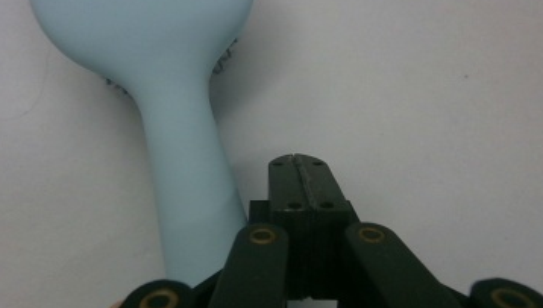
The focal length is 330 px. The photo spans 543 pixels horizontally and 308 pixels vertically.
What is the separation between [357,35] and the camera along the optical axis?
0.14 m

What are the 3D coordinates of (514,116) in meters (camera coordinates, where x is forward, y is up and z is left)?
(0.135, 0.016, -0.100)

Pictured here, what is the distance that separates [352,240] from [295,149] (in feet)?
0.20

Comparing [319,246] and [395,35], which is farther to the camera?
[395,35]

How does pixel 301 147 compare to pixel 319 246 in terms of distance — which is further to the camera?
pixel 301 147

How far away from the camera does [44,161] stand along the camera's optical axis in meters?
0.12

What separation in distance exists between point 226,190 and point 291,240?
0.92 inches

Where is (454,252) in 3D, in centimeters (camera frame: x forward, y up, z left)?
(11.4, -3.4, -6.4)

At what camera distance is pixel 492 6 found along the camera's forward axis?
0.509ft

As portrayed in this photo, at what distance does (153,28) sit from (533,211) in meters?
0.15

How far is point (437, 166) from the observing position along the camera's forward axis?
0.12m

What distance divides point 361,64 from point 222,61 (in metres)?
0.06

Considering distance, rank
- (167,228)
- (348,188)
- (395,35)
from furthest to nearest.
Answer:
(395,35)
(348,188)
(167,228)

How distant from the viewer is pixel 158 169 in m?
0.09

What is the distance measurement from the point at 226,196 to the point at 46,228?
6.8cm

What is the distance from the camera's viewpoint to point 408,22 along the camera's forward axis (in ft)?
0.49

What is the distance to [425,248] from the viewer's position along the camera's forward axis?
114 mm

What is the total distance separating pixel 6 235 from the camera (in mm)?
106

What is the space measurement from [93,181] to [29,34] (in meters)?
0.07

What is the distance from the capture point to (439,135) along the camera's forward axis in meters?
0.13

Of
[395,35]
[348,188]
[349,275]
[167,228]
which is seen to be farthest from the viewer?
[395,35]

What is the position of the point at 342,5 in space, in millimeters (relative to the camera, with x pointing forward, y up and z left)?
(150, 67, -32)

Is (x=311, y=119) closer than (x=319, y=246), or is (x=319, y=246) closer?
(x=319, y=246)
